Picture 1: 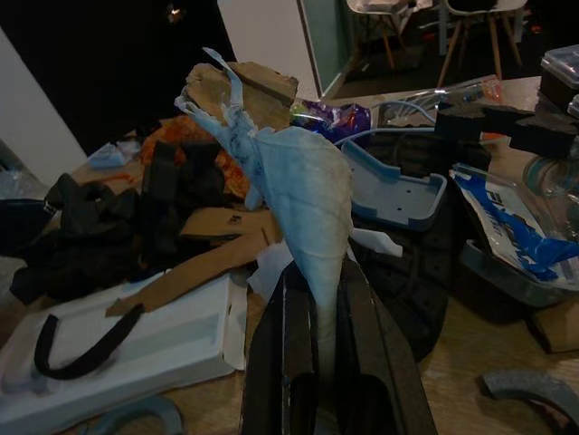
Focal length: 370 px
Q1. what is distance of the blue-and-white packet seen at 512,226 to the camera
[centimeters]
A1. approx. 18.9 cm

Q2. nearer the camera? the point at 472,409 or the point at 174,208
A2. the point at 472,409

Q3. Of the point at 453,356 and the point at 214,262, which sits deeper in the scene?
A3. the point at 214,262

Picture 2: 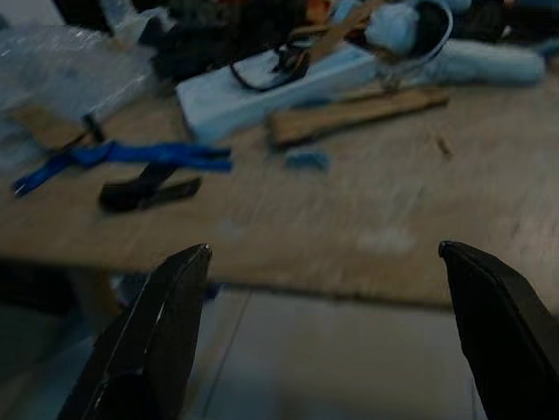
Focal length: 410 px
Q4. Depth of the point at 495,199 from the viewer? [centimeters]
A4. approx. 21.4 cm

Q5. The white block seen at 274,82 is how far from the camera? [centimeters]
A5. approx. 35.1 cm

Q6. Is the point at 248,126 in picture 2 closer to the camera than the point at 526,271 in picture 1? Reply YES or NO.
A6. NO

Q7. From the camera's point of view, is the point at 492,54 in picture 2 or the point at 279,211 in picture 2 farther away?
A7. the point at 492,54 in picture 2

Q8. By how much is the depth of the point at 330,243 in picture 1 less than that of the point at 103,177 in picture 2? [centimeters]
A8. 23.6 cm

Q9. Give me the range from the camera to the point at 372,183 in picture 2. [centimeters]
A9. approx. 24.4 cm

